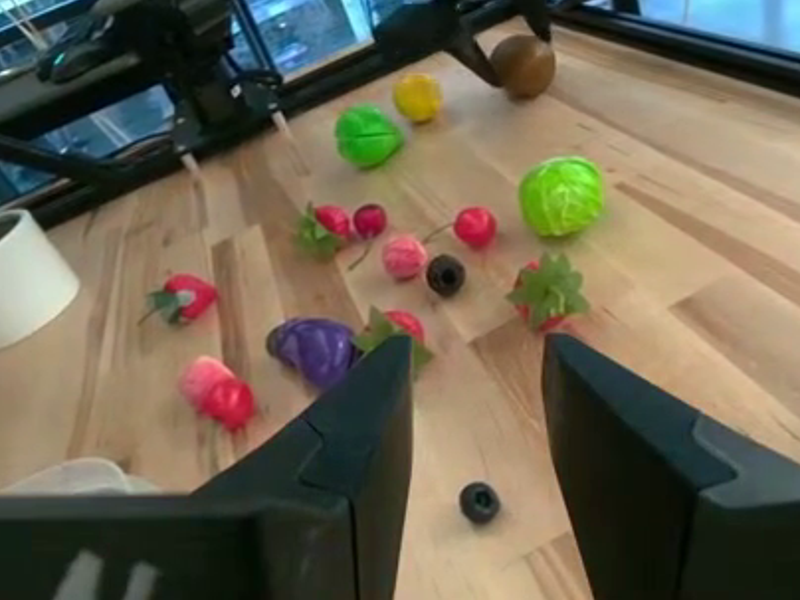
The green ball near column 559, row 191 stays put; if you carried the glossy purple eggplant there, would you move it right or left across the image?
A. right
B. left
A.
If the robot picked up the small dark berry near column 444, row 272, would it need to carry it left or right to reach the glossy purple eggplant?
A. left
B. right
A.
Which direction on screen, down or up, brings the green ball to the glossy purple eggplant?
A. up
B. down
B.
